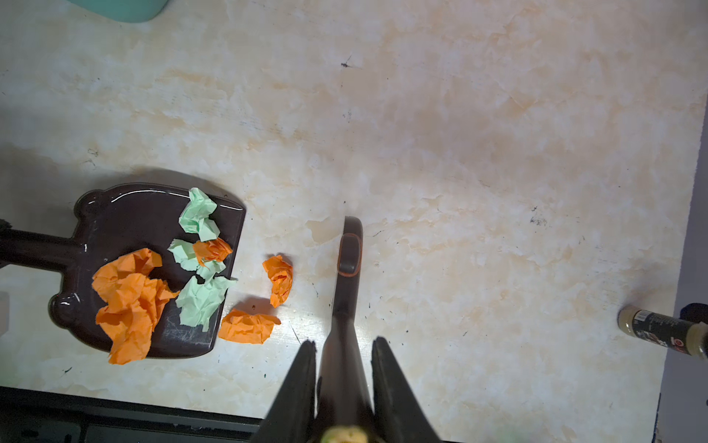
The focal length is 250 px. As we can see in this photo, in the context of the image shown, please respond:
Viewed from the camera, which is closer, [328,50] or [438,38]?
[328,50]

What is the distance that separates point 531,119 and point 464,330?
0.286m

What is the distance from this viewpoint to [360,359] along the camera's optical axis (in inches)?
3.20

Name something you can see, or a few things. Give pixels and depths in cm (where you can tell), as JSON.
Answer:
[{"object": "brush", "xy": [347, 264]}, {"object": "paper scraps", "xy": [126, 292], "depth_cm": 24.1}, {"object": "dark dustpan", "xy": [126, 226], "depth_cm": 25.8}]

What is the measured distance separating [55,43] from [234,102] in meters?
0.189

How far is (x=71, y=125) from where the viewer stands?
26.6 centimetres

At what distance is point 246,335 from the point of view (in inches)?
10.76

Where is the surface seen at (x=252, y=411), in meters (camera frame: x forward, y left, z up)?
(0.291, 0.107, -0.221)

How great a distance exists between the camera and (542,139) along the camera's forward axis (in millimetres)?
347

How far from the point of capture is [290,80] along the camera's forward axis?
29.8 cm

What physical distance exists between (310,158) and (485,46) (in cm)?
27.8

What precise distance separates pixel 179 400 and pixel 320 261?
0.213 meters

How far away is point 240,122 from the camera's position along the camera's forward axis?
0.952ft

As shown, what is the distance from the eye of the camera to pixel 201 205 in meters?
0.264

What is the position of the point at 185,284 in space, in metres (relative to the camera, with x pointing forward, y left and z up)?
(0.272, 0.173, -0.076)

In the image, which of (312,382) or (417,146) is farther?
(417,146)

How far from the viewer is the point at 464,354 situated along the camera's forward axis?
0.328 m

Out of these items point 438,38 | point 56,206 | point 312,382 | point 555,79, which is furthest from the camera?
point 555,79
